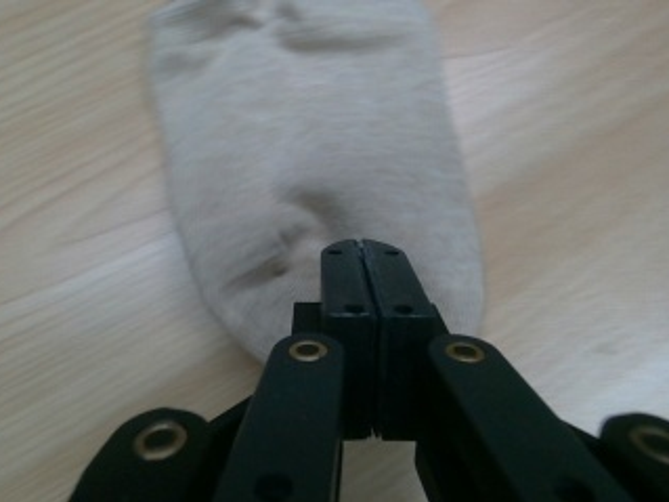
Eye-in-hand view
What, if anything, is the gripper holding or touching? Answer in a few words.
Nothing clearly held; contact is unclear
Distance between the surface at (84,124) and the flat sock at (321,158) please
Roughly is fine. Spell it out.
three inches
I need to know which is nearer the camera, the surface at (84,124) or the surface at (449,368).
the surface at (449,368)
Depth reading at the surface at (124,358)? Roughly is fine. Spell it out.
five inches
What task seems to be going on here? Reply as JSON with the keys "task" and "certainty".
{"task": "manipulating a piece of fabric, perhaps picking it up or folding it", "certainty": "low"}
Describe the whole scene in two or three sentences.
A black two-jawed gripper reaches in from the bottom of the view, with its fingers together. Beyond it, a light grey fabric item that looks like a sock lies on a pale wood-grain surface. The image is slightly blurry, and the fabric has a few wrinkles.
